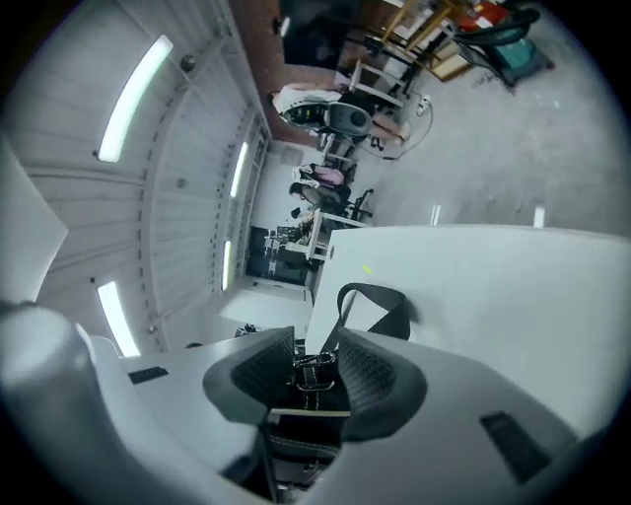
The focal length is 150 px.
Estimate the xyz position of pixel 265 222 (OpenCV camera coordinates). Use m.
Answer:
(-1.449, -1.010, 4.181)

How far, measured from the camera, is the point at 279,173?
3.928 metres

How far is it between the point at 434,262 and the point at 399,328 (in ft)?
0.260

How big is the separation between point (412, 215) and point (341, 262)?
3.772 feet

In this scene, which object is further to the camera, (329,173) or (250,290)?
(250,290)

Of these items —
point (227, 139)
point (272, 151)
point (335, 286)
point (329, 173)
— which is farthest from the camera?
point (272, 151)

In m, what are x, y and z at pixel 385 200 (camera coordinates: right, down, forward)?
(0.854, -0.680, 1.643)

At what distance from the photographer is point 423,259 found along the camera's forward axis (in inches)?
5.73

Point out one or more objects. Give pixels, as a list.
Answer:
- small metal buckle [313, 370]

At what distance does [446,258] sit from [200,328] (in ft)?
14.044

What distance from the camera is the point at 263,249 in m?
4.441

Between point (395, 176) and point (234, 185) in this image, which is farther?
point (234, 185)

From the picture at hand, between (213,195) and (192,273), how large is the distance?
1.633 metres

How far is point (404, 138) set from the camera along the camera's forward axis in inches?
50.38

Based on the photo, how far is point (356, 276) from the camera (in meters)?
0.316

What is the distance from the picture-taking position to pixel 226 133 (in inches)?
87.66

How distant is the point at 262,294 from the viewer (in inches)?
162.76

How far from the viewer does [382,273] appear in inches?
8.77
